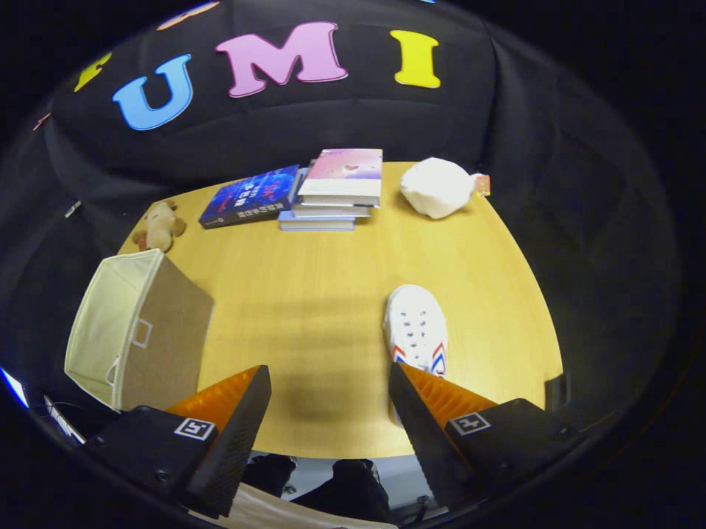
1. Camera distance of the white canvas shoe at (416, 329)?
The depth is 30.6 cm.
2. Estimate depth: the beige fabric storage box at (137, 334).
Its depth is about 19.2 cm.
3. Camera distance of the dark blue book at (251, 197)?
52.5 cm, roughly.
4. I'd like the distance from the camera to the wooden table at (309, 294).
About 40.7 cm from the camera.
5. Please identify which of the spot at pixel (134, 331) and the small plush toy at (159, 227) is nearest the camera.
The spot at pixel (134, 331), it seems.
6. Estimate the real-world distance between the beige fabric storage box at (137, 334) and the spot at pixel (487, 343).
It's about 49.3 cm.
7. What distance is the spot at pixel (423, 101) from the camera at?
Depth: 60.1 cm.
